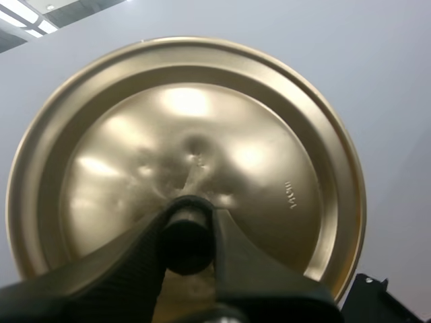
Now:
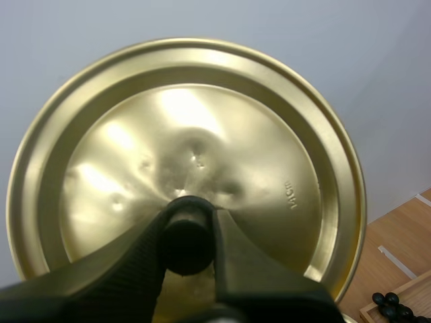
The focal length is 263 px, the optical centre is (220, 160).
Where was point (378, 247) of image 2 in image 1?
out of view
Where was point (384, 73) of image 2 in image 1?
[408, 171]
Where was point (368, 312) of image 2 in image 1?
out of view
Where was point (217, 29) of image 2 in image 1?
hidden
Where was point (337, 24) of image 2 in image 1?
[357, 134]
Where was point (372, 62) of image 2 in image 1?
[395, 162]
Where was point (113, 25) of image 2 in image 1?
hidden
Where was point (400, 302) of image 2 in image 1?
out of view
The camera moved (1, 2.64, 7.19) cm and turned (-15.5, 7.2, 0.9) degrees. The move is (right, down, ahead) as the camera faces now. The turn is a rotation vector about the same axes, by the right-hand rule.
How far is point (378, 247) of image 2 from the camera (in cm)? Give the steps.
Match in image 1: out of view, so can't triangulate
Depth ≈ 57.6 cm
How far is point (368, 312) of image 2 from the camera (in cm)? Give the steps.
Match in image 1: out of view, so can't triangulate
Depth ≈ 47.5 cm
